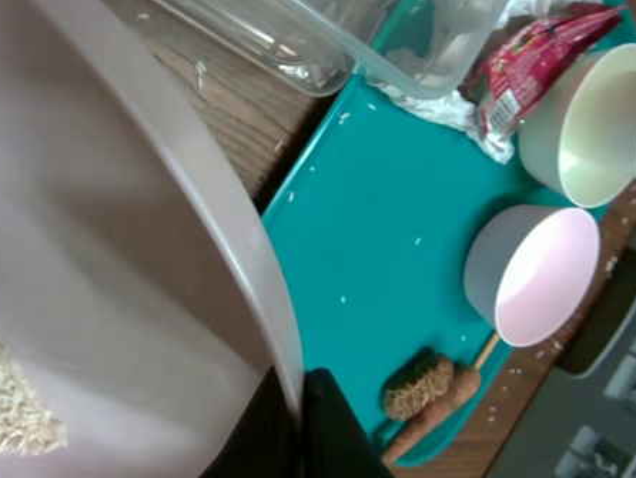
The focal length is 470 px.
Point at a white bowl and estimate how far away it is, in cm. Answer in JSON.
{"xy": [541, 297], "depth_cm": 39.4}
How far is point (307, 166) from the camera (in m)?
0.287
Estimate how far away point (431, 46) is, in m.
0.291
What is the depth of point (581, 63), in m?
0.319
